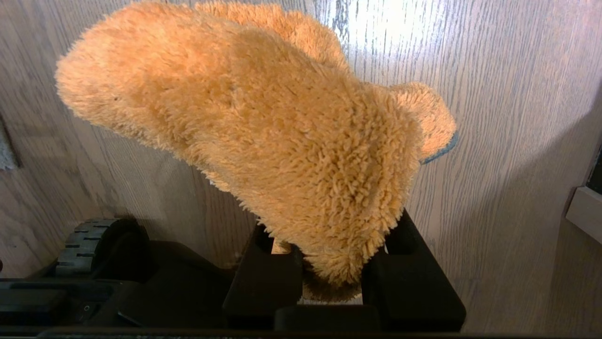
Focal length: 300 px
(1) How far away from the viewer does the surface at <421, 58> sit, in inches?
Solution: 15.8 inches
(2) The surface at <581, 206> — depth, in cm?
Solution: 48.9 centimetres
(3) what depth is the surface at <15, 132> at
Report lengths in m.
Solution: 0.478 metres
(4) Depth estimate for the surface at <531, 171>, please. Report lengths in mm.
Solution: 476 millimetres
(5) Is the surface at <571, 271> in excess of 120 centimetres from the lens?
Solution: No
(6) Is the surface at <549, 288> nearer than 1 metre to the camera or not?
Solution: Yes
